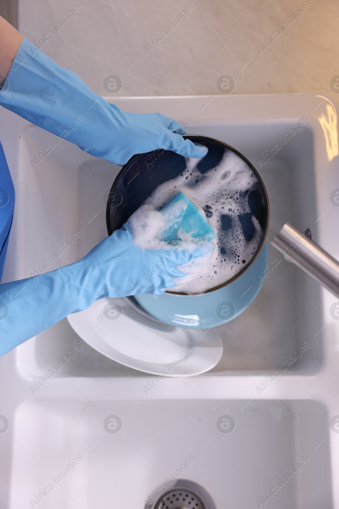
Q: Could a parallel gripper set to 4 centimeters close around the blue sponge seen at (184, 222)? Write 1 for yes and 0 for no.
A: 0
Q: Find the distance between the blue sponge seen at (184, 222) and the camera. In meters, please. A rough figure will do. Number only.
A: 0.53
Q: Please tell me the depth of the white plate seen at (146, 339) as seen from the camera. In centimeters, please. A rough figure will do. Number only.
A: 59
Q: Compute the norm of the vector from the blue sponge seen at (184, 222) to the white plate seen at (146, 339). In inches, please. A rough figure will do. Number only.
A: 8
